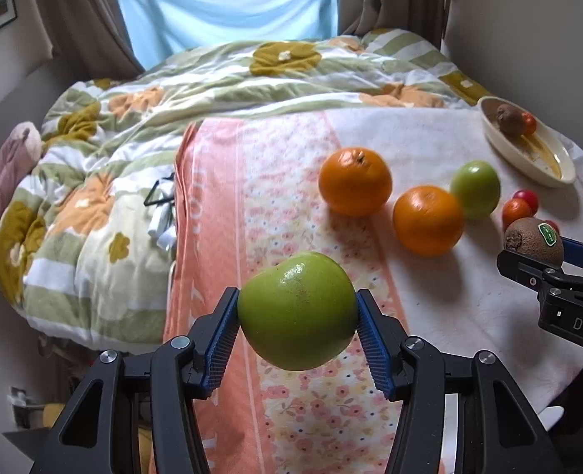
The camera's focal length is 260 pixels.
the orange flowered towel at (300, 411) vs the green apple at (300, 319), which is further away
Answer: the orange flowered towel
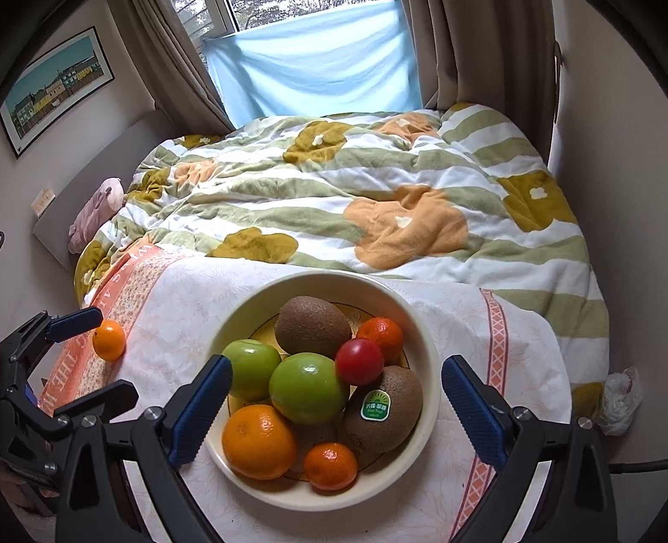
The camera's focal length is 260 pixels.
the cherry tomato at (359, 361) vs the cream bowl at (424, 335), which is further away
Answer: the cream bowl
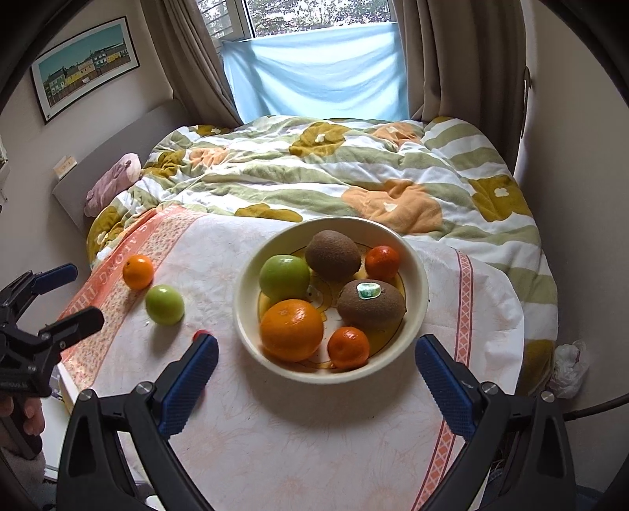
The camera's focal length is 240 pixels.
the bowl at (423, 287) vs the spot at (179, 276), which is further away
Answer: the spot at (179, 276)
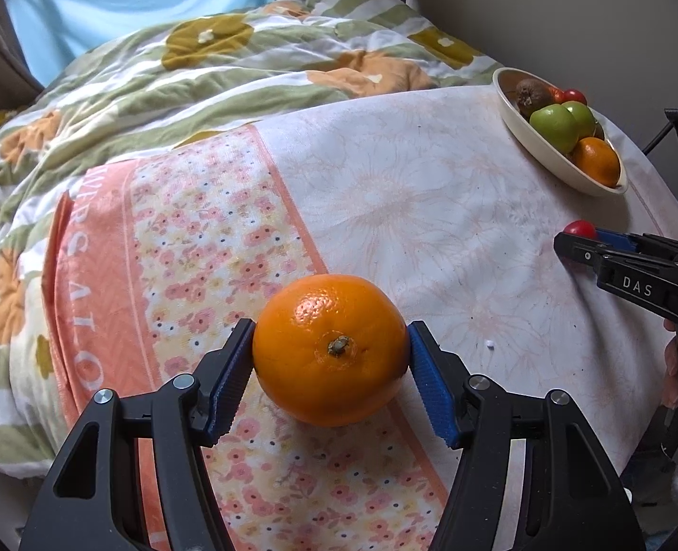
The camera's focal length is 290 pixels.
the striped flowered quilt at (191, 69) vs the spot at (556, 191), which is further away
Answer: the striped flowered quilt at (191, 69)
